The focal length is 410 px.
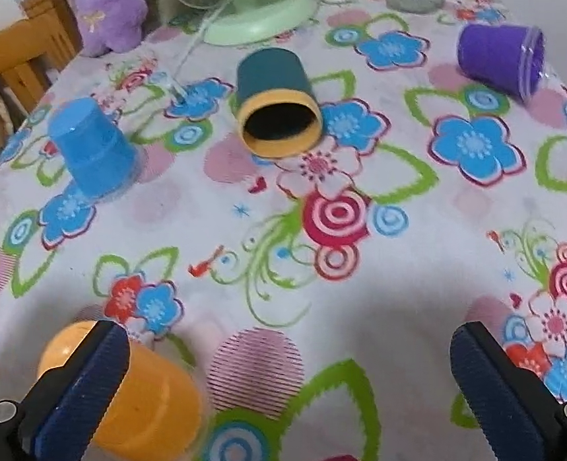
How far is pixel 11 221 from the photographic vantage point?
37.5cm

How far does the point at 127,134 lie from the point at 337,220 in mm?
267

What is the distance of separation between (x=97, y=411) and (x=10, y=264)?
331mm

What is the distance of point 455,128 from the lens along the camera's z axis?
0.313m

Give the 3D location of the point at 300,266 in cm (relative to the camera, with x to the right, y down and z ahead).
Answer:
(1.1, 2.4, 26.7)

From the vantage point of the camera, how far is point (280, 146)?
13.37 inches

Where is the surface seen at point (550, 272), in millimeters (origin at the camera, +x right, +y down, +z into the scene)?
(171, 29, 220)

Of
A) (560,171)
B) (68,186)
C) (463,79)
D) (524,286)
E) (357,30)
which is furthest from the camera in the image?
(357,30)

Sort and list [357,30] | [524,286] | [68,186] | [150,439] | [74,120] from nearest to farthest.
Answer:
[150,439] < [524,286] < [74,120] < [68,186] < [357,30]

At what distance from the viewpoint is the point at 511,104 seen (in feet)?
1.046

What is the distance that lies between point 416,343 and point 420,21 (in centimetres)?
40.7

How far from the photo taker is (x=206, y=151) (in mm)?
362

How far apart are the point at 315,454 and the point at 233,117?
1.006 ft

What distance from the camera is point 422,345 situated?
0.216m

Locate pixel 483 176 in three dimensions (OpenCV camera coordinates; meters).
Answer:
(0.150, -0.040, 0.277)

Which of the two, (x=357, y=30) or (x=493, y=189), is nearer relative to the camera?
(x=493, y=189)

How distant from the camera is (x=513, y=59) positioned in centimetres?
28.3

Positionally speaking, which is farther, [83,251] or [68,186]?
[68,186]

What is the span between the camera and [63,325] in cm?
27.7

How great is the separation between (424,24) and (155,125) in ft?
1.128

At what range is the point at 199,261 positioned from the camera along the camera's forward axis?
11.33 inches

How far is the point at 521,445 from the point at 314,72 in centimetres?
40.1

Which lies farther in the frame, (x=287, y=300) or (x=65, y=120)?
(x=65, y=120)
